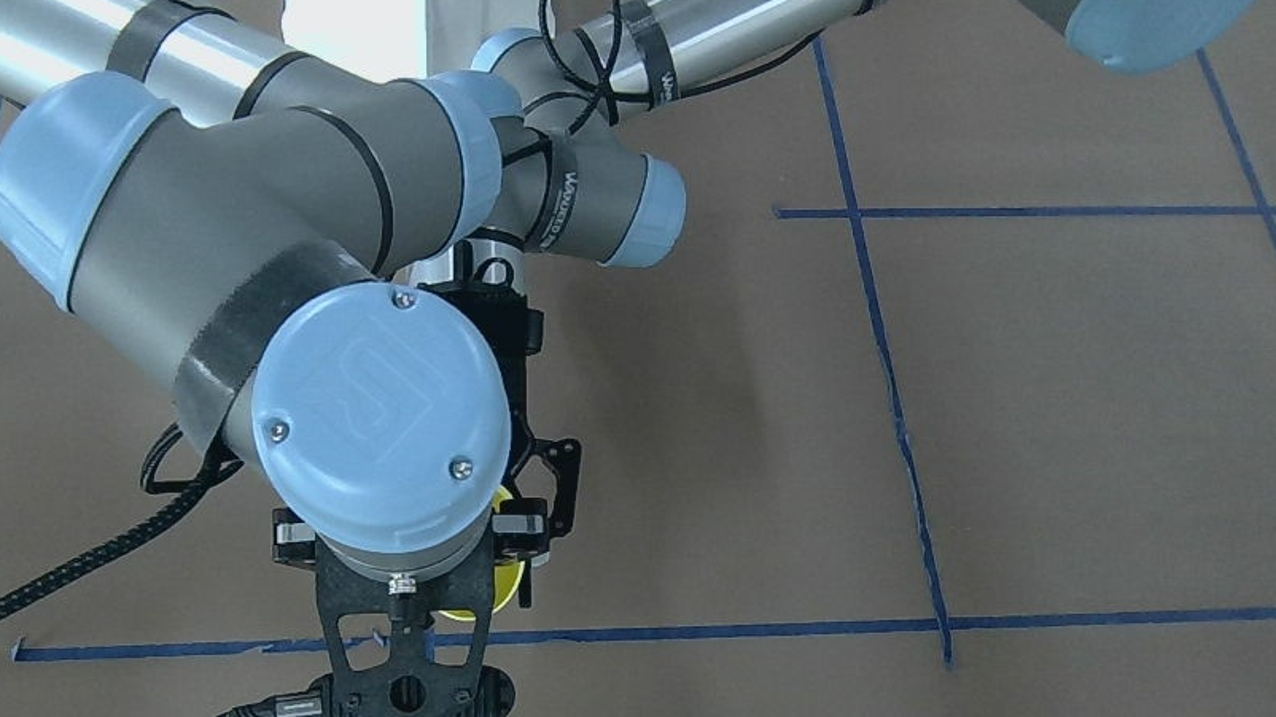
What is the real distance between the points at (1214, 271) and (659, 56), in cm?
59.8
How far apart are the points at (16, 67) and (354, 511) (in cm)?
32.1
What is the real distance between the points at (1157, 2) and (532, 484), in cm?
52.8
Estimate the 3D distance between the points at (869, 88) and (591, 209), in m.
0.527
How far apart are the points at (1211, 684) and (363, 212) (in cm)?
78.2
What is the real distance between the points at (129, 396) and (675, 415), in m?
0.455
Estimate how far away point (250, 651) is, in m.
0.821
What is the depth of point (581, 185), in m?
0.704
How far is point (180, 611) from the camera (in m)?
0.837
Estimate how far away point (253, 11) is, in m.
1.086
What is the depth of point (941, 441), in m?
0.926
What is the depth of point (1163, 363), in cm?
97.0
